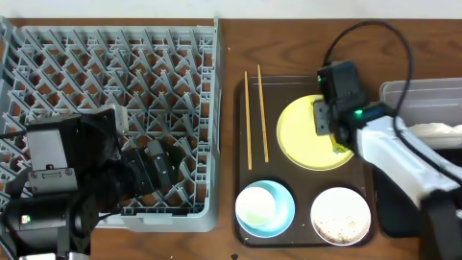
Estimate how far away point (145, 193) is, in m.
0.591
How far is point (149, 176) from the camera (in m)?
0.584
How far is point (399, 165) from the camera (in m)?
0.563
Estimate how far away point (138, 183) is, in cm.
59.1
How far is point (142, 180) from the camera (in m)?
0.587
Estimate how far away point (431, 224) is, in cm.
47.8
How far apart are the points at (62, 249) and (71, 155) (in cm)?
11.7
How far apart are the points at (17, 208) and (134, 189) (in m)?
0.174
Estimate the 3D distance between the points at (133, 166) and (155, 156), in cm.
3.2
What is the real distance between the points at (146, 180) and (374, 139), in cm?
31.6
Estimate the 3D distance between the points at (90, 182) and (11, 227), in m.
0.113
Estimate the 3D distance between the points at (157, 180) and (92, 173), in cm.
9.1
